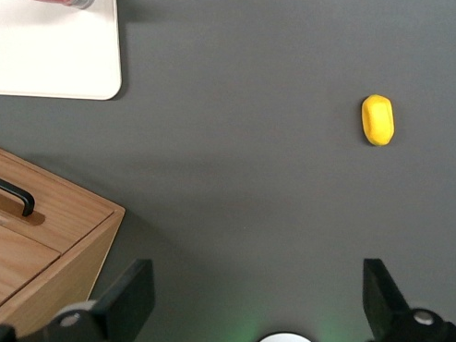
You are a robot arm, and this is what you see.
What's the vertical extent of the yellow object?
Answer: 4.9 cm
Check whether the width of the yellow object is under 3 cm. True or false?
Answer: false
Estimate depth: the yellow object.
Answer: 54.3 cm
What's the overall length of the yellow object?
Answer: 8.0 cm
